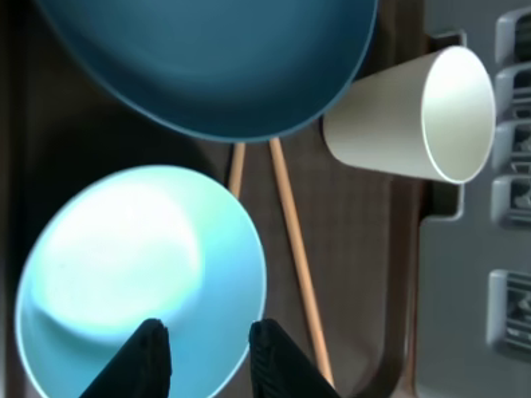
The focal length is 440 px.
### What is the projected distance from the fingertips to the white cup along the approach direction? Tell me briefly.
Looks like 15.3 cm.

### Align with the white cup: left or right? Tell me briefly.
right

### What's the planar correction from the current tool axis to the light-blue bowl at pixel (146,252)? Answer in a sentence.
Aligning the claw with the light-blue bowl at pixel (146,252) in the end effector's frame takes 3.1 cm left and 6.3 cm down.

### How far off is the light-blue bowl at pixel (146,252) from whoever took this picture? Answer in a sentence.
The light-blue bowl at pixel (146,252) sits about 23.5 cm away.

